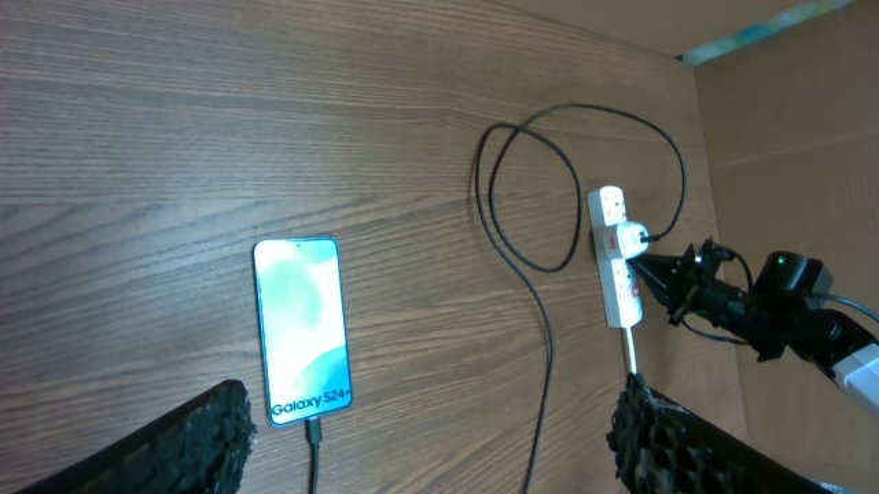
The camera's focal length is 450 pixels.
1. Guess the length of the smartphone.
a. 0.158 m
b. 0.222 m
a. 0.158 m
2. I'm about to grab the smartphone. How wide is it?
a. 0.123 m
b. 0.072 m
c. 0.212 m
b. 0.072 m
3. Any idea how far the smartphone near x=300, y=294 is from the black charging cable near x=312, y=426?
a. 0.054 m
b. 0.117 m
b. 0.117 m
